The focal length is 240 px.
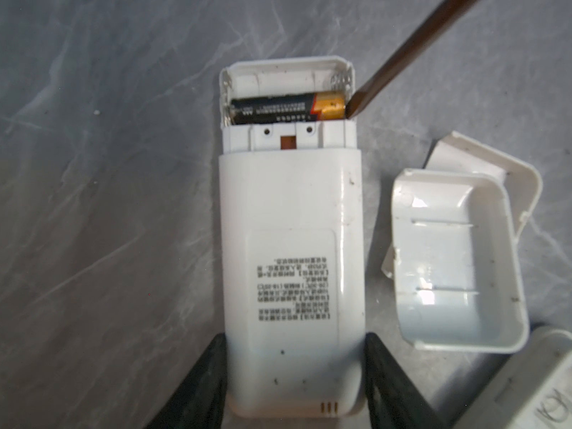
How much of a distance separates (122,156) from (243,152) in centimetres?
6.4

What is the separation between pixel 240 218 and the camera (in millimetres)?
88

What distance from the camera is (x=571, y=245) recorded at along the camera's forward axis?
0.090 m

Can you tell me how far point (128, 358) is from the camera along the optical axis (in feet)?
0.377

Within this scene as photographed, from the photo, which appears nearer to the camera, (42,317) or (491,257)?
(491,257)

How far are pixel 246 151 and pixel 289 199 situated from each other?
0.077 feet

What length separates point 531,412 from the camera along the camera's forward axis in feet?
0.264

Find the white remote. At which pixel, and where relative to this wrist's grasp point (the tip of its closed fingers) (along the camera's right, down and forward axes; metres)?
[293,241], offset (-0.001, -0.040, -0.009)

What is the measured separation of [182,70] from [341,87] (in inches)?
2.75

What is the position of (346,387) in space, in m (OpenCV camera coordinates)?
(0.022, 0.058, 0.086)

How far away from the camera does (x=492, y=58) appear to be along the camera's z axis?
0.297 ft

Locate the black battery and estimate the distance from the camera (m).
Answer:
[285, 107], 0.089 m

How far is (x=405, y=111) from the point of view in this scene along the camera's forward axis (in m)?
0.096

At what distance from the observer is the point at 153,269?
112 millimetres

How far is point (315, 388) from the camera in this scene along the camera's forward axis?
0.087 m

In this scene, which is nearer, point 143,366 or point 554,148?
point 554,148

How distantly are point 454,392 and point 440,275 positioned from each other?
51 mm

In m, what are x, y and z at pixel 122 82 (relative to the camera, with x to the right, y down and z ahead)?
(-0.074, -0.056, 0.111)
